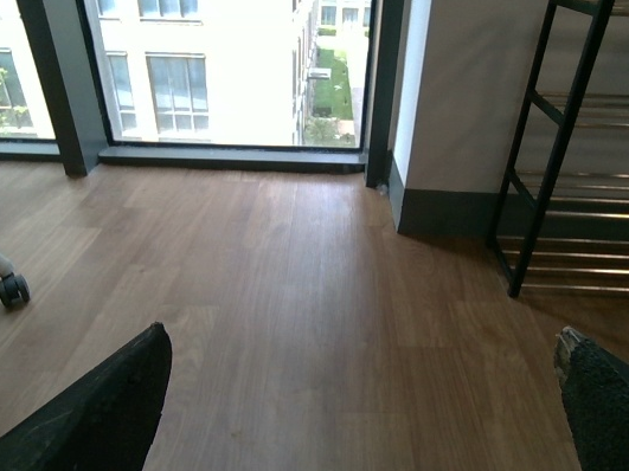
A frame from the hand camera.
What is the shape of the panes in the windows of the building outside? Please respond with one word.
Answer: Rectangular
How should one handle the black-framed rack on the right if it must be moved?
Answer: Grip it firmly by its upright frame and lift it rather than dragging it, so that the floor is not scratched.
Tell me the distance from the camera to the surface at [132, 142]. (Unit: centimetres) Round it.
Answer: 160
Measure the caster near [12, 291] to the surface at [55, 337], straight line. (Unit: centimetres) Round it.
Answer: 16
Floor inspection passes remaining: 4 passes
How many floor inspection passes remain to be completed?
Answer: There are 4 passes remaining.
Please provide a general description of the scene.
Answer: The photo shows an indoor area with a wood-look floor and large dark-framed windows that look out on a pale building and a strip of greenery. A dark metal rack with horizontal bars stands against the wall on the right, and part of a wheeled item is visible at the left edge. Two dark gripper fingers extend into view from the lower corners.
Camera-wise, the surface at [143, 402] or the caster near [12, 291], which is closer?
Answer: surface at [143, 402]
